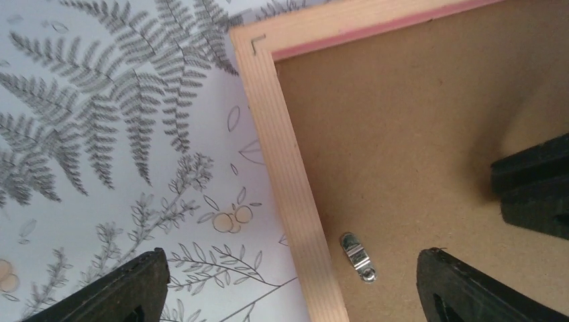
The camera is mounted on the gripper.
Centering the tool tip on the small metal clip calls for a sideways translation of three centimetres right.
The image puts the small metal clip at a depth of thirteen centimetres.
